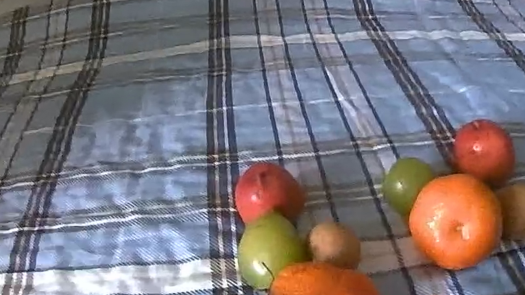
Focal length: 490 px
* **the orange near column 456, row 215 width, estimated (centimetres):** 4
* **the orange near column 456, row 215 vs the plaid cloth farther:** plaid cloth
